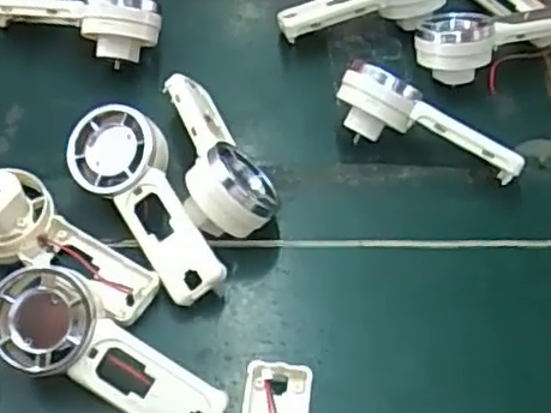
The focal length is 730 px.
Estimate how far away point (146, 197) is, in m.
0.294
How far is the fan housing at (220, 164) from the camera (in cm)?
33.5
